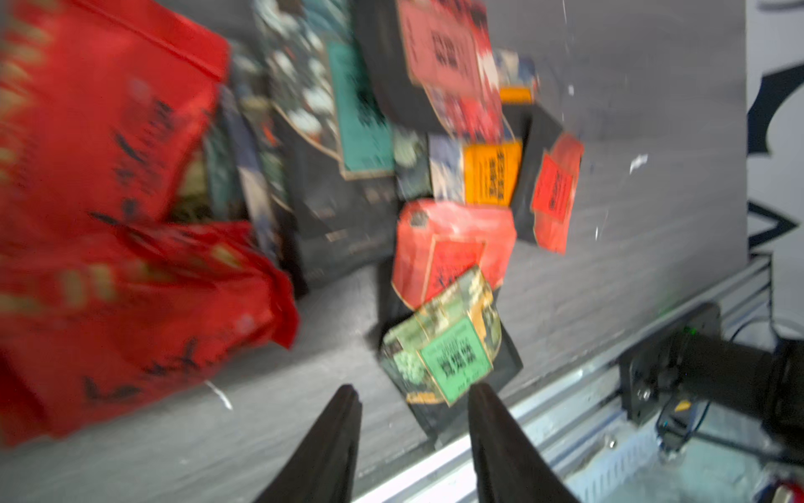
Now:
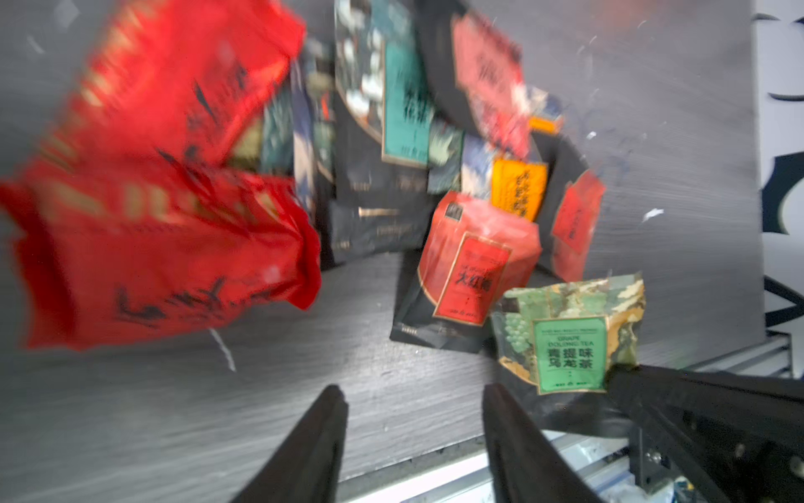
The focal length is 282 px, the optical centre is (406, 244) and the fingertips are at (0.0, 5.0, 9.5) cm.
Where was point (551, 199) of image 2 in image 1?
[527, 173]
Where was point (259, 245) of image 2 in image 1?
[226, 293]
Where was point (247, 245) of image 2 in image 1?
[213, 298]
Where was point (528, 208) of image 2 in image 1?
[504, 189]
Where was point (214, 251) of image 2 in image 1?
[177, 315]
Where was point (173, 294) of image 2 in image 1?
[144, 369]
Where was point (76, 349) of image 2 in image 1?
[57, 437]
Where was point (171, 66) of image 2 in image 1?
[78, 116]
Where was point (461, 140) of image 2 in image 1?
[426, 137]
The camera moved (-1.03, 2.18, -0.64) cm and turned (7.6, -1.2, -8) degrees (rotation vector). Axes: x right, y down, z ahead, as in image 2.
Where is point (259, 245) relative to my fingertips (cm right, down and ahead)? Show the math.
In image 1: (226, 293)
Lens distortion: small
Without the rotation = (226, 293) rotated by (-7.6, 1.2, 8) degrees = (222, 306)
Disparity in y = 306 - 245 = 61 px
Pixels from centre = 306 - 244 = 62 px
Depth = (focal length * move down - pixels from centre * move ahead) / disparity = (282 * 2.18 - 62 * (-0.64)) / 61 = (614.76 - (-39.68)) / 61 = 654.44 / 61 = 10.7 cm
Right of the camera = (x - centre x) * depth / focal length = (259 - 406) * 10.7 / 282 = -5.6 cm
Down from the camera = (y - centre y) * depth / focal length = (245 - 244) * 10.7 / 282 = 0.0 cm
From the fingertips = (right, down, depth) - fingertips = (-5.6, 0.0, 10.7) - (0.0, 5.0, 9.5) = (-5.6, -5.0, 1.2) cm
Between the fingers? no
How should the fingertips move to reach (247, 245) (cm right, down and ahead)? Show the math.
In image 1: (213, 298)
Lens distortion: small
Without the rotation = (213, 298) rotated by (-7.6, 1.2, 8) degrees = (208, 309)
Disparity in y = 309 - 245 = 64 px
Pixels from centre = 309 - 244 = 65 px
Depth = (focal length * move down - pixels from centre * move ahead) / disparity = (282 * 2.18 - 65 * (-0.64)) / 64 = (614.76 - (-41.6)) / 64 = 656.36 / 64 = 10.3 cm
Right of the camera = (x - centre x) * depth / focal length = (247 - 406) * 10.3 / 282 = -5.8 cm
Down from the camera = (y - centre y) * depth / focal length = (245 - 244) * 10.3 / 282 = 0.0 cm
From the fingertips = (right, down, depth) - fingertips = (-5.8, 0.0, 10.3) - (0.0, 5.0, 9.5) = (-5.8, -5.0, 0.8) cm
Between the fingers? no
